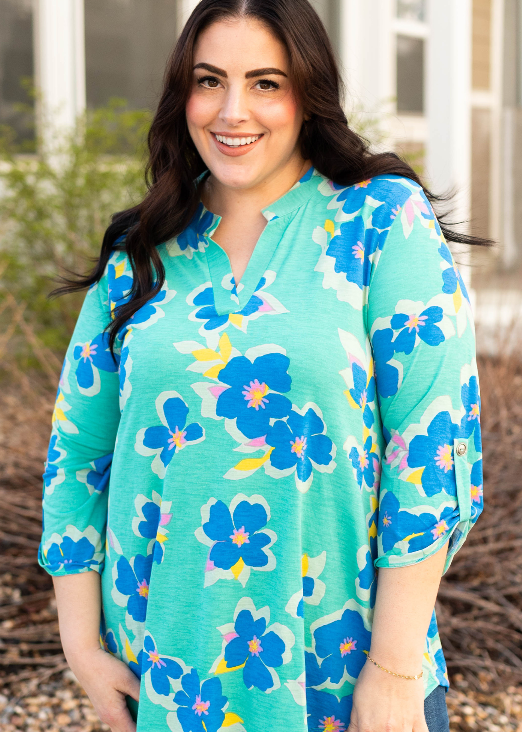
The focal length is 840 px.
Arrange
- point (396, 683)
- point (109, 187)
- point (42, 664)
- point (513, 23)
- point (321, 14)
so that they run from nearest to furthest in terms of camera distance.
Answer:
point (396, 683) < point (42, 664) < point (109, 187) < point (321, 14) < point (513, 23)

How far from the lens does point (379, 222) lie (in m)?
1.35

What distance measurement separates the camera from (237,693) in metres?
1.36

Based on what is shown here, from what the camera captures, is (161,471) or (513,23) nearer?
(161,471)

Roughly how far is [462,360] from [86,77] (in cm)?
548

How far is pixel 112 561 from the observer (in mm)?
1517

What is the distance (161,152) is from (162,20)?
209 inches

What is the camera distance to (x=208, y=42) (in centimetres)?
146

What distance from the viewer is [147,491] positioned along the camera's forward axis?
1.45 m

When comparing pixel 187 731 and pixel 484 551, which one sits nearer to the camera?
pixel 187 731

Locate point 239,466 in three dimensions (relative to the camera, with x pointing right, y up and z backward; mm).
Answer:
(-35, -160, -1337)

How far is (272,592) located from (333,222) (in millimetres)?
613

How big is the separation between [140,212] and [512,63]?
9427mm

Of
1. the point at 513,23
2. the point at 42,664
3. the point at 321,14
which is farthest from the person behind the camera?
the point at 513,23

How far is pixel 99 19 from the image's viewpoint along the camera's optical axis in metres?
6.11

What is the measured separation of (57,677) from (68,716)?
0.26 metres

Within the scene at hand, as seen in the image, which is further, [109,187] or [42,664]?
[109,187]

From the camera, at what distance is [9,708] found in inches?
103

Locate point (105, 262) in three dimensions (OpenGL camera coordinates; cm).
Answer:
(-30, 20, -160)

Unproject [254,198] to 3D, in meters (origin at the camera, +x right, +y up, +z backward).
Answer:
(-0.01, 0.30, -1.52)

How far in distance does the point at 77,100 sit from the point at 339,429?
526cm

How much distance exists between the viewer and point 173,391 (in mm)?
1385

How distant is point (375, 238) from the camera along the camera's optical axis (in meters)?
1.34
